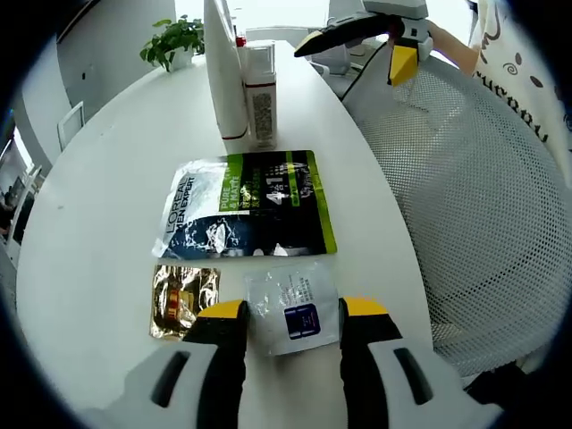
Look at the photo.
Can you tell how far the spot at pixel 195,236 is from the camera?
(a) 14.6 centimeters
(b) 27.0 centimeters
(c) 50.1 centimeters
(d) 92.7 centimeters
(a) 14.6 centimeters
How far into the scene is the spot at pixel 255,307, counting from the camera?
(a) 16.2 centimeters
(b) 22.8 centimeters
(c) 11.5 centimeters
(c) 11.5 centimeters
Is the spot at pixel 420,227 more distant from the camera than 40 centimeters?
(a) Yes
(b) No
(b) No
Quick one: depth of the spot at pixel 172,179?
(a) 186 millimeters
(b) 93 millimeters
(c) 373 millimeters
(a) 186 millimeters
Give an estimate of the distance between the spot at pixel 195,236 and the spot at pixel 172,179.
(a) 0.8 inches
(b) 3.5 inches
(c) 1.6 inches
(b) 3.5 inches
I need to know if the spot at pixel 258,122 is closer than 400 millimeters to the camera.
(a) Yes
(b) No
(a) Yes
